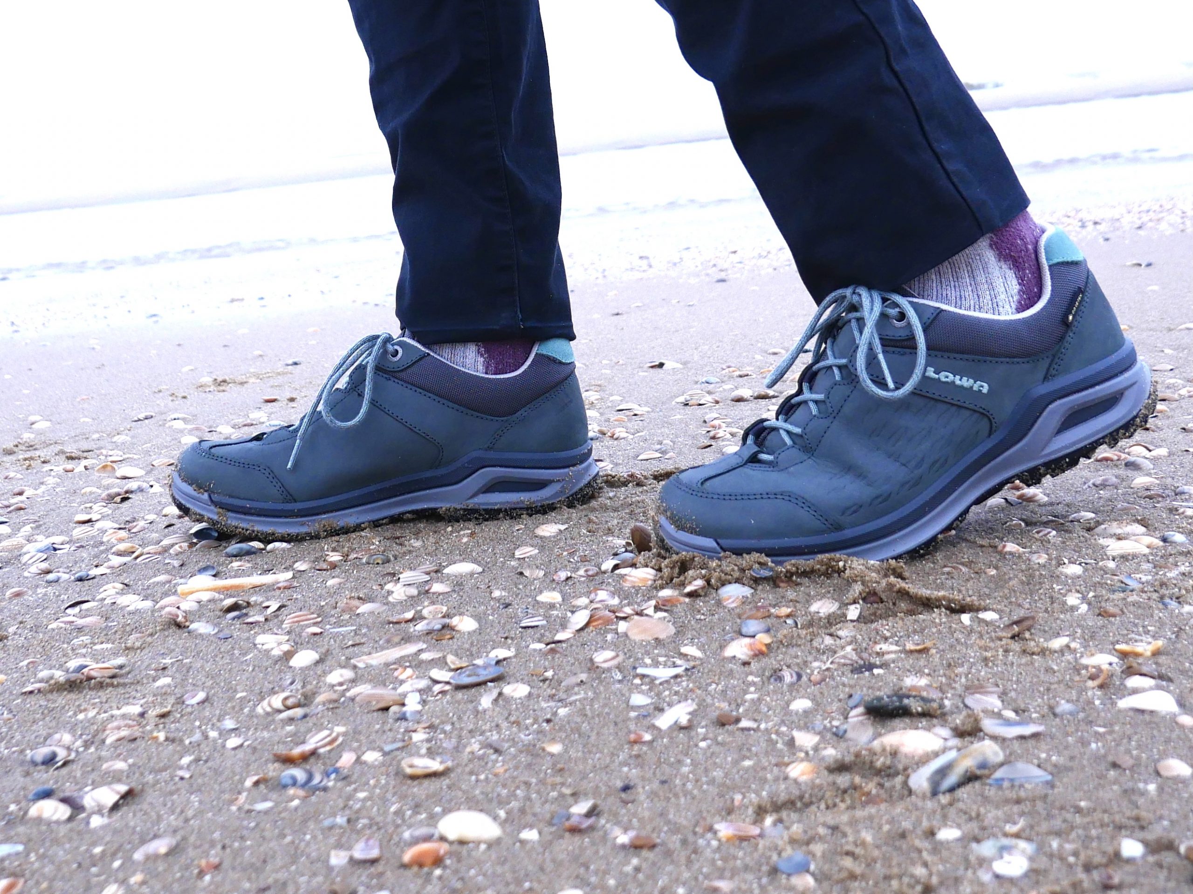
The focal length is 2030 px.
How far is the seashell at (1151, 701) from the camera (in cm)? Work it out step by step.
Edge pixels: (1118, 701), (1178, 707)
True size ≈ 2.6 cm
Apparent size = √((1178 − 1118)² + (707 − 701)²) = 60 px
Distance = focal length × true size ÷ apparent size = 2030 × 2.6 ÷ 60 = 88.0 cm
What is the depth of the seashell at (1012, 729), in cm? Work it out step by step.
Edge pixels: (980, 724), (1044, 731)
True size ≈ 2.7 cm
Apparent size = √((1044 − 980)² + (731 − 724)²) = 64 px
Distance = focal length × true size ÷ apparent size = 2030 × 2.7 ÷ 64 = 85.6 cm
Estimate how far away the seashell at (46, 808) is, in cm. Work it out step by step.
Edge pixels: (30, 806), (71, 813)
True size ≈ 1.8 cm
Apparent size = √((71 − 30)² + (813 − 806)²) = 42 px
Distance = focal length × true size ÷ apparent size = 2030 × 1.8 ÷ 42 = 87.0 cm
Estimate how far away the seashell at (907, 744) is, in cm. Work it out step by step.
Edge pixels: (871, 744), (944, 744)
True size ≈ 3.1 cm
Apparent size = 944 − 871 = 73 px
Distance = focal length × true size ÷ apparent size = 2030 × 3.1 ÷ 73 = 86.2 cm
